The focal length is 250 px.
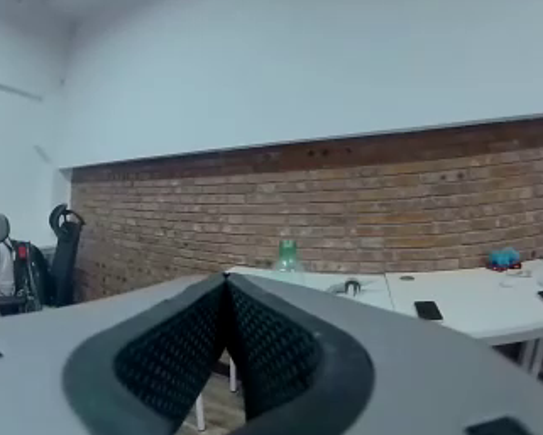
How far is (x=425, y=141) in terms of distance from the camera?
44.86 inches

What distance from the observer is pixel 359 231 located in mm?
1282

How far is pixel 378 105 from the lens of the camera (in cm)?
106.7

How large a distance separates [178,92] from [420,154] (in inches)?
56.12

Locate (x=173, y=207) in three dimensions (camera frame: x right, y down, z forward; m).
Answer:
(-0.652, -0.051, 1.644)

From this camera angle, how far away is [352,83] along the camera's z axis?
1.09 meters

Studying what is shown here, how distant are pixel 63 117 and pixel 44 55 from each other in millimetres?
728

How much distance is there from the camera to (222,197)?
1516 millimetres

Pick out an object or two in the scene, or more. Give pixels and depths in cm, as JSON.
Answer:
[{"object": "bottle", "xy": [286, 256], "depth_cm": 100.0}]

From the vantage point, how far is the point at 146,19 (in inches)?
57.91

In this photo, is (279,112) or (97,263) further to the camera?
(97,263)

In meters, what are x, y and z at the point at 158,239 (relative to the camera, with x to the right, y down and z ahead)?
(-0.778, 0.177, 1.703)

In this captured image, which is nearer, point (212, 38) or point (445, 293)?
point (445, 293)

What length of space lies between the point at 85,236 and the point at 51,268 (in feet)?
3.62

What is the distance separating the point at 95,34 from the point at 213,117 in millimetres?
1856

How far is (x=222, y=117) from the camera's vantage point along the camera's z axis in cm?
131.9

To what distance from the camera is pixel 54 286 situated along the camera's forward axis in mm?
1042

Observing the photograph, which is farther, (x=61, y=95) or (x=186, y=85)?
(x=61, y=95)
